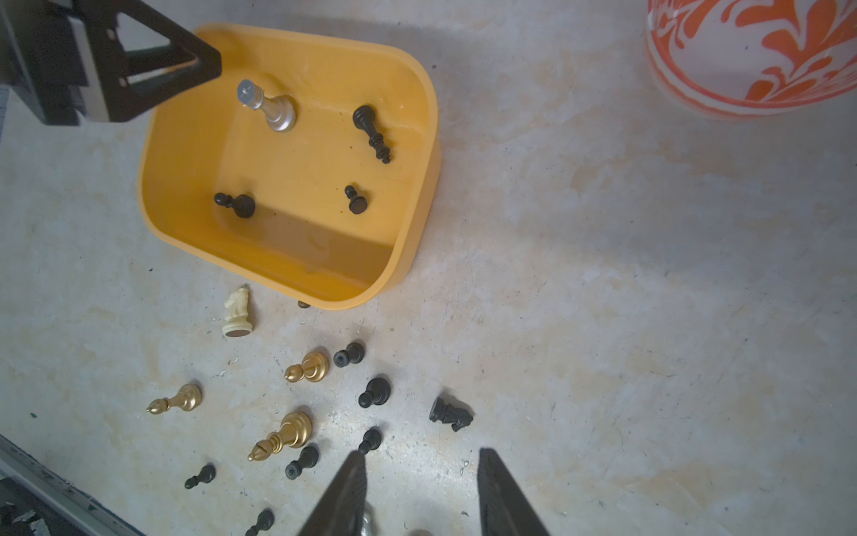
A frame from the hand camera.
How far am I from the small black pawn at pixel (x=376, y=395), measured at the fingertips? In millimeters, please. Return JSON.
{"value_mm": 156}
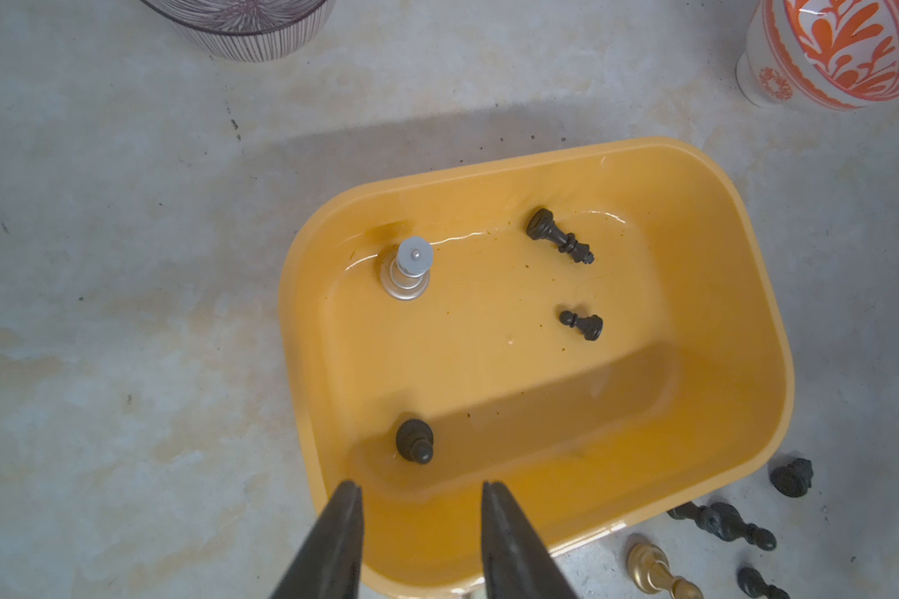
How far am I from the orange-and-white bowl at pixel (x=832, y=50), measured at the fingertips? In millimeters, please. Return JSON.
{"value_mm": 428}
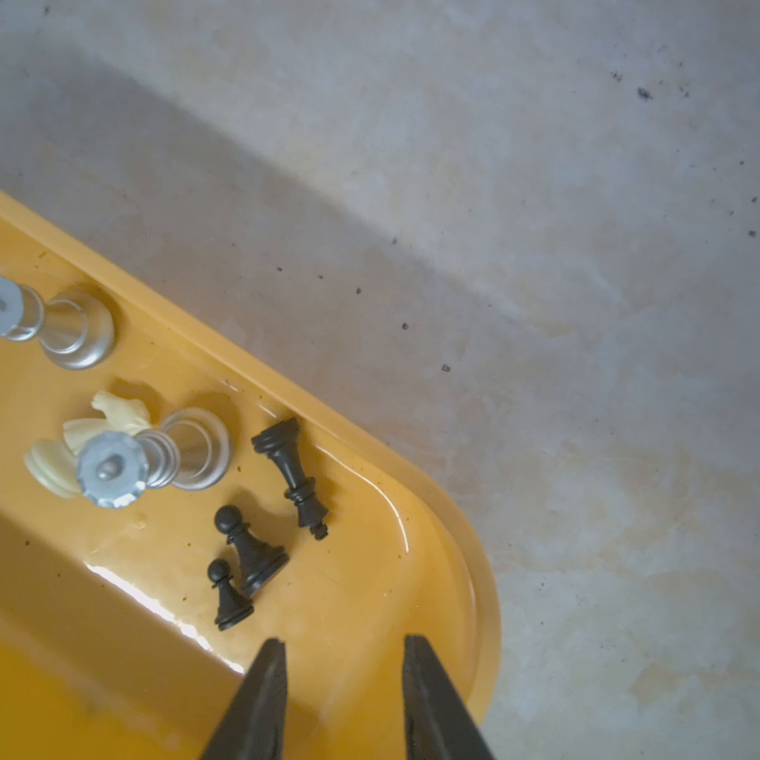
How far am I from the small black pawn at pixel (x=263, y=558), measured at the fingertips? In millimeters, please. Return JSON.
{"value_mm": 82}
